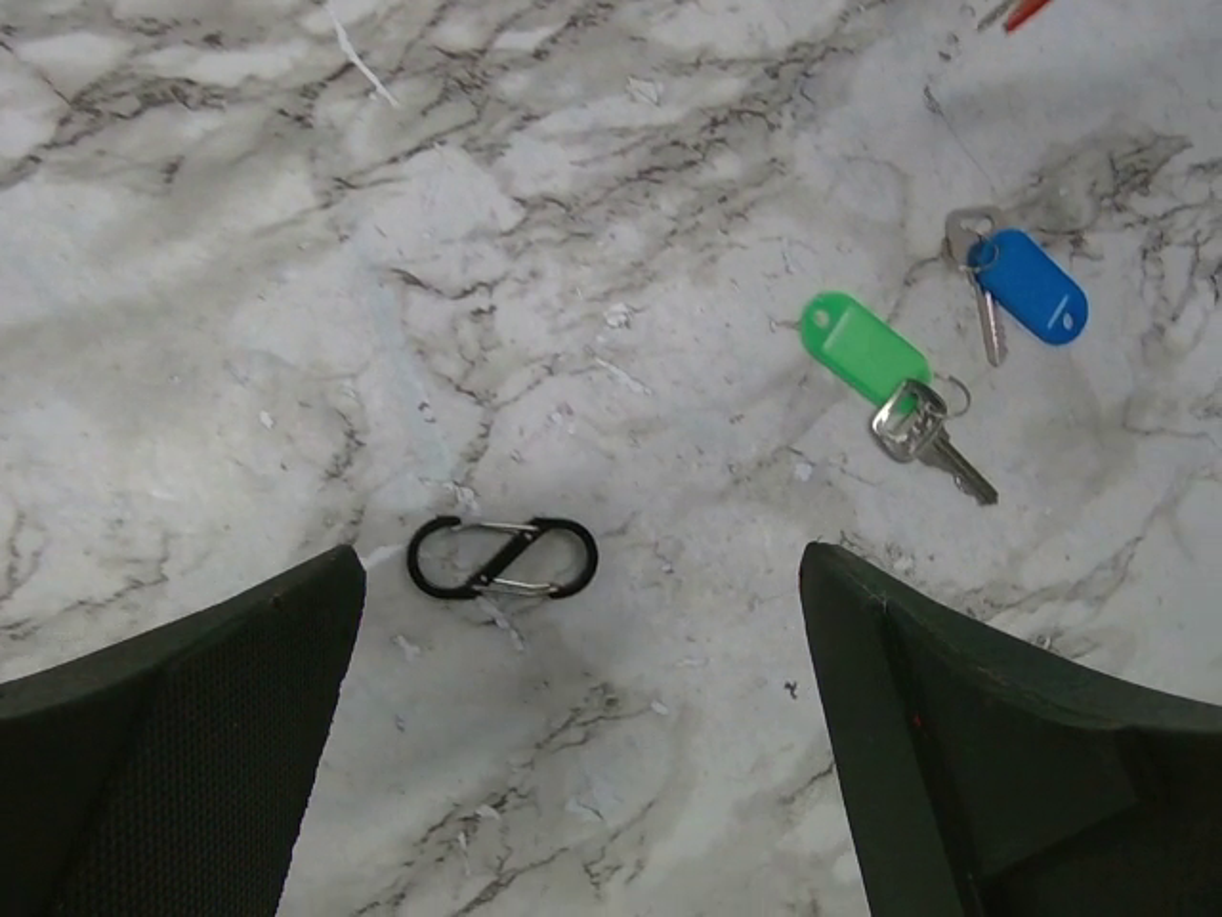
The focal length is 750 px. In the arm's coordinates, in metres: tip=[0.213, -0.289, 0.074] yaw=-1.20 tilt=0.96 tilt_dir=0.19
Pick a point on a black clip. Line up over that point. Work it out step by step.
Black clip: at (485, 581)
Going straight down, the gripper lands at: (537, 549)
Gap right in the picture ≈ -0.014 m
Gap up in the picture ≈ -0.008 m
Picture right, in the arm's axes = (cos(yaw), sin(yaw)) = (cos(-1.20), sin(-1.20)) = (0.362, -0.932)
Picture up, in the arm's axes = (-sin(yaw), cos(yaw)) = (0.932, 0.362)
Move = gap right × picture right + gap up × picture up = -0.014 × (0.362, -0.932) + (-0.008) × (0.932, 0.362) = (-0.013, 0.010) m
New position = tip + move = (0.213, -0.289) + (-0.013, 0.010) = (0.200, -0.279) m
Distance to move = √((-0.013)² + 0.010²) = 0.016 m
Already lined up (within 0.02 m)? 0.016 < 0.02, so yes
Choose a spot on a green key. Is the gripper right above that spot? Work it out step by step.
Green key: at (846, 335)
Going straight down, the gripper lands at: (537, 549)
Gap right in the picture ≈ 0.097 m
Gap up in the picture ≈ 0.063 m
Picture right, in the arm's axes = (cos(yaw), sin(yaw)) = (cos(-1.20), sin(-1.20)) = (0.362, -0.932)
Picture up, in the arm's axes = (-sin(yaw), cos(yaw)) = (0.932, 0.362)
Move = gap right × picture right + gap up × picture up = 0.097 × (0.362, -0.932) + 0.063 × (0.932, 0.362) = (0.094, -0.068) m
New position = tip + move = (0.213, -0.289) + (0.094, -0.068) = (0.307, -0.357) m
Distance to move = √(0.094² + (-0.068)²) = 0.116 m
Lined up (within 0.02 m)? 0.116 ≥ 0.02, so no
